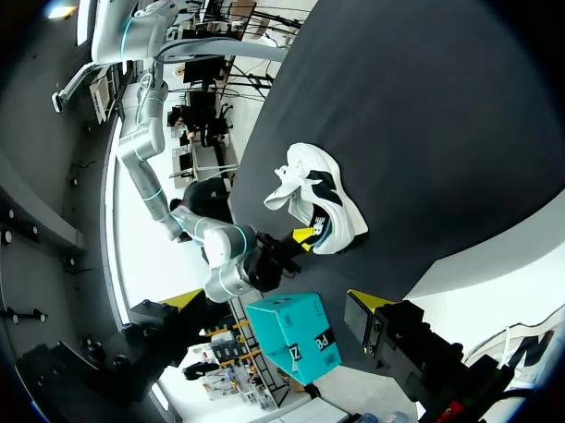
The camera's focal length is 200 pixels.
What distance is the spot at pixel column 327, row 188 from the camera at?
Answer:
Roughly 40 cm.
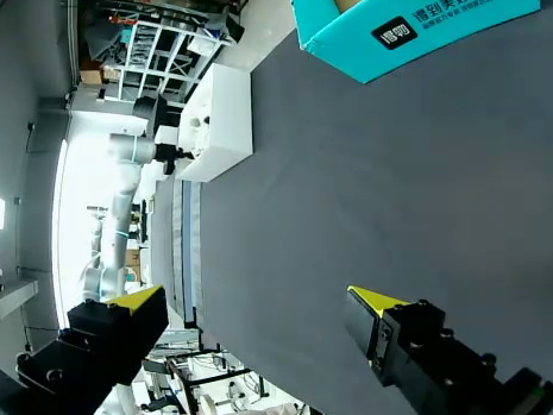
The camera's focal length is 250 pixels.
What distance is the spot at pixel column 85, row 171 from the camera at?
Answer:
Roughly 372 cm.
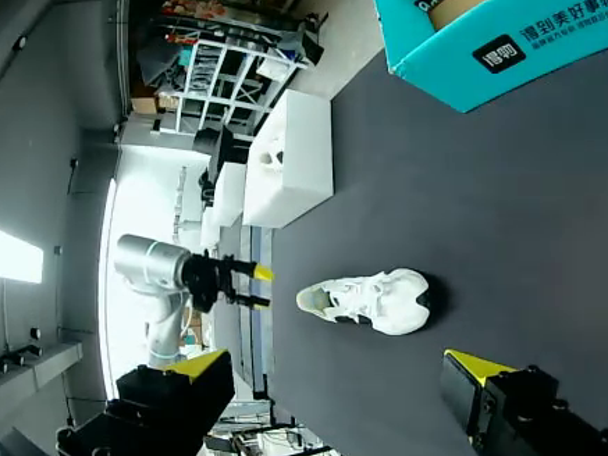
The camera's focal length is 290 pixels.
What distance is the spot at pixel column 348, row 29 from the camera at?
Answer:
Roughly 243 cm.
